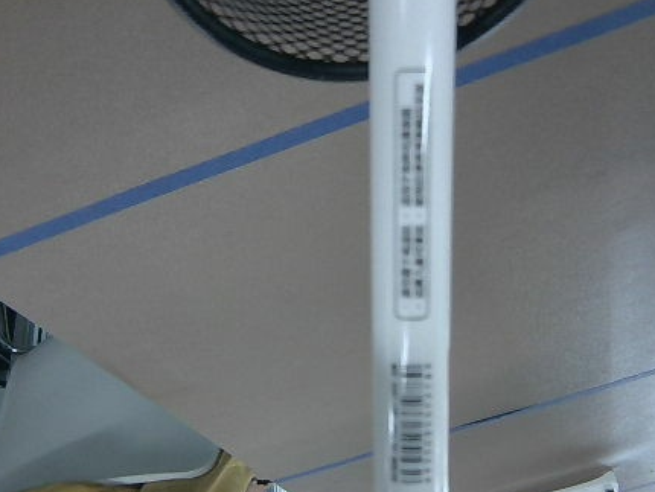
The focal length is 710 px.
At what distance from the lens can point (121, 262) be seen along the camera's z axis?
15.17 inches

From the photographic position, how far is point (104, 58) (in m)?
0.281

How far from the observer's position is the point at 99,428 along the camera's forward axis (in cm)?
90.6

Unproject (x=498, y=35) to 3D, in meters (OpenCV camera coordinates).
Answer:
(0.072, -0.088, 0.296)

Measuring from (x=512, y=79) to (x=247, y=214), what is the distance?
146 millimetres

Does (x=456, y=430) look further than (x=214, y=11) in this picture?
Yes

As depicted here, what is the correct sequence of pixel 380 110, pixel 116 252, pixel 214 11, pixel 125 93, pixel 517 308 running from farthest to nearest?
1. pixel 517 308
2. pixel 116 252
3. pixel 125 93
4. pixel 214 11
5. pixel 380 110

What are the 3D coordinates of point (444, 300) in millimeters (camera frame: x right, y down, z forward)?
(21, 10, 127)

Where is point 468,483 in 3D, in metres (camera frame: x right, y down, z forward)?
(0.160, 0.271, 0.793)

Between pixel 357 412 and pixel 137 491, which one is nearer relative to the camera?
pixel 357 412

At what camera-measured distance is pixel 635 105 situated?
1.111 ft

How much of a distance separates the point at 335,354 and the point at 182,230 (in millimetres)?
175

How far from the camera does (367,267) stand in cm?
42.1

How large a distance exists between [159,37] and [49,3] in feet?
0.129

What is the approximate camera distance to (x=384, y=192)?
12.3cm

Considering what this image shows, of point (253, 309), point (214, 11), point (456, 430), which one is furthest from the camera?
point (456, 430)

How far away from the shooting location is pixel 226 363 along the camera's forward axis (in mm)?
492

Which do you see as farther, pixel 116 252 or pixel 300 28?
pixel 116 252

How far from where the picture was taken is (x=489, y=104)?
326 millimetres

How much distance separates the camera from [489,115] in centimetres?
33.1

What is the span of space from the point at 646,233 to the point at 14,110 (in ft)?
1.161

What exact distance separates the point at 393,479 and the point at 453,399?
480mm

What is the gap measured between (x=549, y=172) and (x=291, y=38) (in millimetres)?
234
